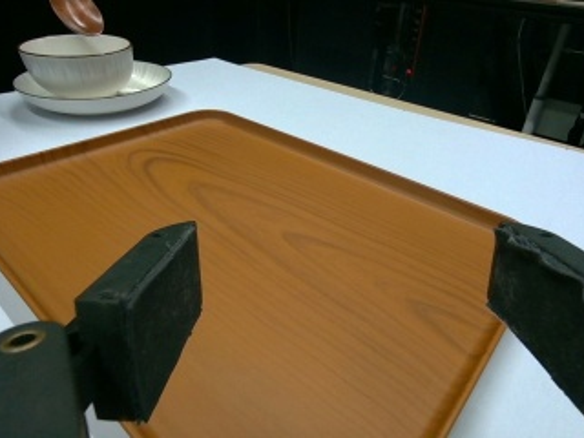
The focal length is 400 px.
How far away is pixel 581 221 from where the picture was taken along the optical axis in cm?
30.9

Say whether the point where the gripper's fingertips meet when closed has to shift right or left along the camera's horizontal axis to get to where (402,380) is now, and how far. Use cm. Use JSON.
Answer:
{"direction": "right", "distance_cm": 3.9}

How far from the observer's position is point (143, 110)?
0.498m

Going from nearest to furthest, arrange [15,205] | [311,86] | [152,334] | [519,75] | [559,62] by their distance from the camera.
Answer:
[152,334], [15,205], [311,86], [559,62], [519,75]

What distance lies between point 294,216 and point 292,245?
36 millimetres

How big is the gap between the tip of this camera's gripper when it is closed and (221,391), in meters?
0.112

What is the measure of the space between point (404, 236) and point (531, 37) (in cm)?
161.2

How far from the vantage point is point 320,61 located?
175.4 cm

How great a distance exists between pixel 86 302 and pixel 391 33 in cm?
181.8

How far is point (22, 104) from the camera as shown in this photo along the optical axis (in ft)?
1.638

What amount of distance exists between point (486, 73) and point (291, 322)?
5.667ft

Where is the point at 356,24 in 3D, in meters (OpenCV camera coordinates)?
(0.271, -0.809, 1.633)

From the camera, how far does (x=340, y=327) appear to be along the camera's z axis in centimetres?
21.5

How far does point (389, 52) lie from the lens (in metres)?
1.684

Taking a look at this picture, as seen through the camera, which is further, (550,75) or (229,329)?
(550,75)

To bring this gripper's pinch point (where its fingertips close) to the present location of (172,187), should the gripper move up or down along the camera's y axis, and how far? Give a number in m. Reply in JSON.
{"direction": "up", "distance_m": 0.033}

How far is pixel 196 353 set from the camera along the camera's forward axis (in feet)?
0.658

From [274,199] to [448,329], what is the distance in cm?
16.7

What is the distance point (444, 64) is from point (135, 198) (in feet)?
5.418

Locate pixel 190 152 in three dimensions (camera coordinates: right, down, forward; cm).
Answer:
(-9.9, -6.5, 39.4)

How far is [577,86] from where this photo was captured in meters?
1.422

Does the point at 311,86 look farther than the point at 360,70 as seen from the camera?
No

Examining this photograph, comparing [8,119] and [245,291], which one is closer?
[245,291]

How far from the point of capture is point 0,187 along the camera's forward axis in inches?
12.99

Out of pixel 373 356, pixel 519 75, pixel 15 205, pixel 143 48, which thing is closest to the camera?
pixel 373 356

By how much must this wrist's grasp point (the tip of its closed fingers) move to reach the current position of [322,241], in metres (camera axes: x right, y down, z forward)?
(0.007, 0.010, 0.167)

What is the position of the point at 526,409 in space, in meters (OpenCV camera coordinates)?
(0.109, 0.088, 0.177)
